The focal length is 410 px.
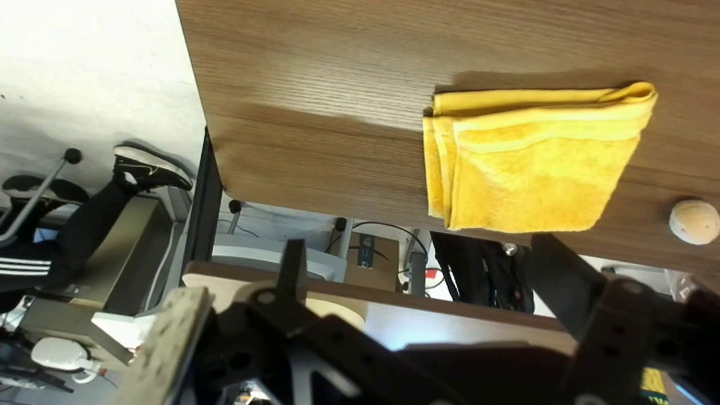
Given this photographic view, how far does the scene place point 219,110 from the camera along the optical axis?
0.407 meters

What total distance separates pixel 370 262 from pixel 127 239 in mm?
983

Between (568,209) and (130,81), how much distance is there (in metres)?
1.312

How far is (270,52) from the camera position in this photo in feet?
1.130

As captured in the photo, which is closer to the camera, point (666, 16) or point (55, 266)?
point (666, 16)

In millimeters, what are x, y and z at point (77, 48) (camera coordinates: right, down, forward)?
(-816, -450, 1197)

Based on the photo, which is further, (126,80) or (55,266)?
(55,266)

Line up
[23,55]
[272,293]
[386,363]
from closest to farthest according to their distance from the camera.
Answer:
[386,363] → [272,293] → [23,55]

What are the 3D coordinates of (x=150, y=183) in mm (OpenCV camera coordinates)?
(-816, -77, 1615)

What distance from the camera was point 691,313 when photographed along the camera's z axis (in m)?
0.111

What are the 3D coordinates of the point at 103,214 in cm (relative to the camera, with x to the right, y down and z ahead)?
(-98.8, 4.2, 159.7)

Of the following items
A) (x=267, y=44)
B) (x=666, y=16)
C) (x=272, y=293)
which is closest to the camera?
(x=272, y=293)

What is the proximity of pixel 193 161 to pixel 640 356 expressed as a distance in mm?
1644

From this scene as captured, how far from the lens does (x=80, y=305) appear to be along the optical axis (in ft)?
5.052

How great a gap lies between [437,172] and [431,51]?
135 millimetres

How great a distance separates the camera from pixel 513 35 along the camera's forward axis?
0.987 ft

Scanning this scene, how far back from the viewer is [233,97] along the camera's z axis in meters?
0.390

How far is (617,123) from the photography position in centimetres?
33.6

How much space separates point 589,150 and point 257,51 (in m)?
0.298

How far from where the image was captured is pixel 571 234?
1.590ft

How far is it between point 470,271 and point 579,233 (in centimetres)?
92.3

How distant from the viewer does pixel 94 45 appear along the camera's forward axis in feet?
3.880

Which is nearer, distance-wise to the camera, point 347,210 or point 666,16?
point 666,16
